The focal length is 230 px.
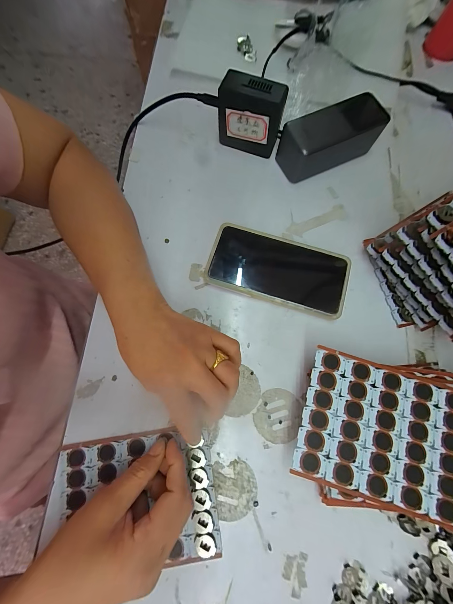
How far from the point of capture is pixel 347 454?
205 mm

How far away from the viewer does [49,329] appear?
0.270 meters

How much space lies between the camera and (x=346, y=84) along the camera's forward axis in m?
0.323

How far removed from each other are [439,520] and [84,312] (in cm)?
45.9

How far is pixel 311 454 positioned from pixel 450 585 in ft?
0.583

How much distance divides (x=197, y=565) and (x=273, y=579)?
7.2 centimetres

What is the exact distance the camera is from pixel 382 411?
0.705 ft

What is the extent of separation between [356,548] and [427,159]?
496mm

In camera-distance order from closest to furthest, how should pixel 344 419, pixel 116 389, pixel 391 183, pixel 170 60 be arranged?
pixel 344 419 < pixel 116 389 < pixel 391 183 < pixel 170 60

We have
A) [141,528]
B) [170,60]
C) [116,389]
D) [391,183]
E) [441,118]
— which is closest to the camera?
[141,528]

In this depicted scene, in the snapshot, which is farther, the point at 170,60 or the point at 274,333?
the point at 170,60

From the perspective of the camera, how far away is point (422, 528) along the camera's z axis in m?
0.220

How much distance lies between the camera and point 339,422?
0.694ft

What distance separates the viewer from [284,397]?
252mm

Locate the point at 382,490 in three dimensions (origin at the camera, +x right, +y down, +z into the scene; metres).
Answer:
(0.136, 0.165, 0.199)

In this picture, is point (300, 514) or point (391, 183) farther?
point (391, 183)

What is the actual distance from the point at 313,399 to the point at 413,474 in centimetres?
10.5

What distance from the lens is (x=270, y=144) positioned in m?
0.308

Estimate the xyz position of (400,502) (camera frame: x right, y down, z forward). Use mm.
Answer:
(151, 174, 197)

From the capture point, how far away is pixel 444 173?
334mm

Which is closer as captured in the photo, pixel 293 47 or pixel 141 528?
pixel 141 528

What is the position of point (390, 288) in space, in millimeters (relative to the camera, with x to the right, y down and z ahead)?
(201, -16, 279)

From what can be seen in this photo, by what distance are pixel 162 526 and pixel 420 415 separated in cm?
24.3
